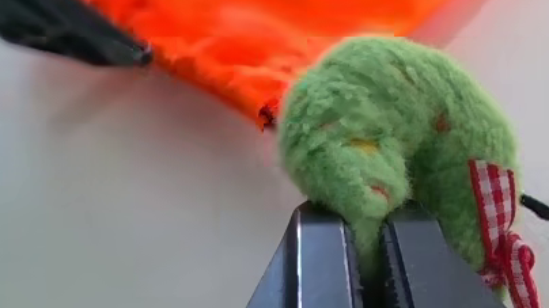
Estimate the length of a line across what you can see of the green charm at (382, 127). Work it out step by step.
True size ≈ 4.6 cm
Endpoints: (327, 53), (486, 265)
Size in the image = √((486 - 327)² + (265 - 53)²) = 265 px
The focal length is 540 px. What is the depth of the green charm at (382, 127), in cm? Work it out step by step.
Depth = focal length × true size / size in the image = 540 × 4.6 / 265 = 9.4 cm
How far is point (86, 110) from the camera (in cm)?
19.6
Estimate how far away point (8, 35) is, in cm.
15.2
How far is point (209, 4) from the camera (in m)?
0.178
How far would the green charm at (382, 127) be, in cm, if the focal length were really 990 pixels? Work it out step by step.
Depth = focal length × true size / size in the image = 990 × 4.6 / 265 = 17.2 cm
